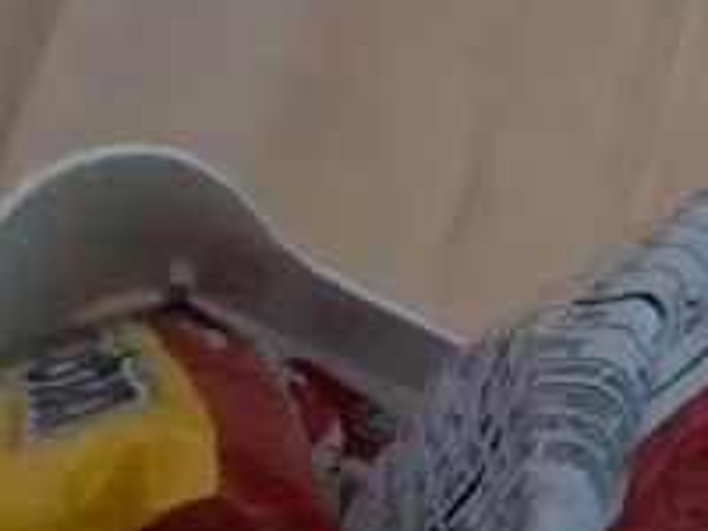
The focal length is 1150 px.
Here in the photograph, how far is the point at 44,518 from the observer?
0.134 m

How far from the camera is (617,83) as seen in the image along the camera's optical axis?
0.968 ft

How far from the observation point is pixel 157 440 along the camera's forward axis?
13.9cm

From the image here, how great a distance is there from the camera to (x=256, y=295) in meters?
0.209

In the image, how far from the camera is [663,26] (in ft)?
0.988

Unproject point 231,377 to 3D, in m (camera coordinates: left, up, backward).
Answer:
(0.016, -0.015, -0.159)

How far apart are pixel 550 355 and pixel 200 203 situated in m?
0.103

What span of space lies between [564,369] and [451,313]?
0.578 ft

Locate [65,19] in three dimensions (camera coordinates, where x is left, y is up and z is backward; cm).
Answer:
(6.1, 5.2, -26.3)

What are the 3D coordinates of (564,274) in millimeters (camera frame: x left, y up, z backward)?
(-53, -2, -283)

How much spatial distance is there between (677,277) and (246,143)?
176 mm

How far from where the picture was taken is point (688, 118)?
0.299 metres

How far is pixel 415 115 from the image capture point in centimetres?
28.0

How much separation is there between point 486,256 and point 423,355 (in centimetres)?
6.7

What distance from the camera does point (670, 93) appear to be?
0.299 m

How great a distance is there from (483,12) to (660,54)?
0.050 metres

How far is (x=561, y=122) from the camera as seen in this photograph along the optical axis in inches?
11.41
